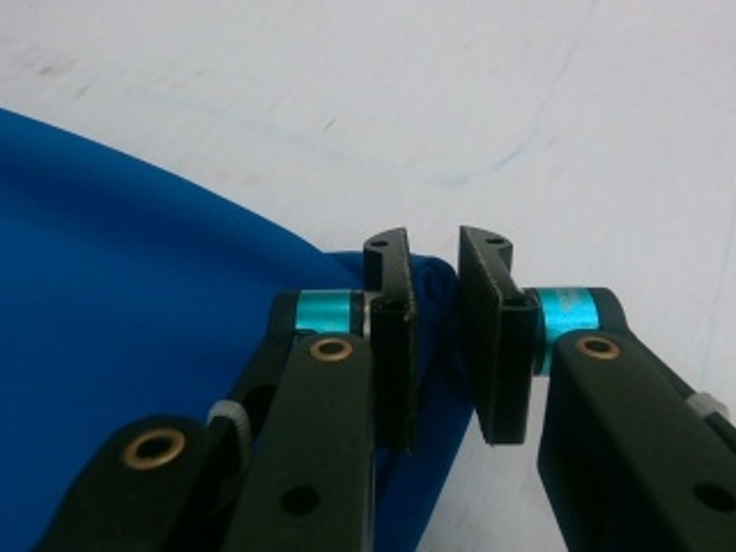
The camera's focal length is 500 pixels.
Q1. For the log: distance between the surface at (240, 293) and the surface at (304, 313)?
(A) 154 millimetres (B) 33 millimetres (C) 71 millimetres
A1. C

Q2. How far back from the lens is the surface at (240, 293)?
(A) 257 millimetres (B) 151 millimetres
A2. B

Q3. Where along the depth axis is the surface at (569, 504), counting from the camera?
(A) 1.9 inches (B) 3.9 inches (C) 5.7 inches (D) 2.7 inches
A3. D

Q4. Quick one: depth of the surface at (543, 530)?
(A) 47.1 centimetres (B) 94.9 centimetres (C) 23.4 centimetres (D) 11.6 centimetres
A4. D

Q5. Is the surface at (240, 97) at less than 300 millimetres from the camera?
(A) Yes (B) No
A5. A

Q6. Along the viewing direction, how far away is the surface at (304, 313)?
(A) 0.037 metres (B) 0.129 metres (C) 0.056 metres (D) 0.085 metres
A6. D

